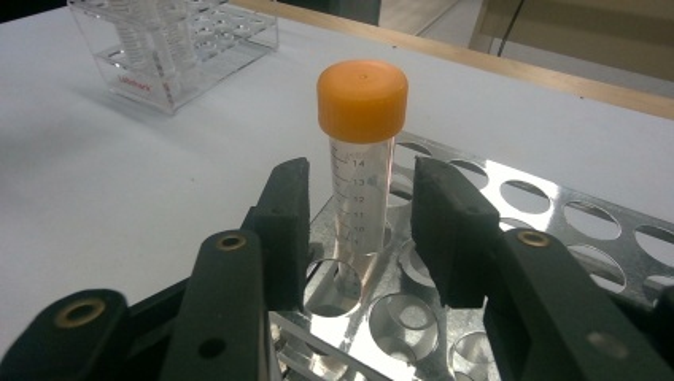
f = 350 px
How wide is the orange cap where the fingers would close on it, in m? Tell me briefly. Around 0.020 m, I'd say.
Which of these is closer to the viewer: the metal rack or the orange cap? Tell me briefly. The orange cap.
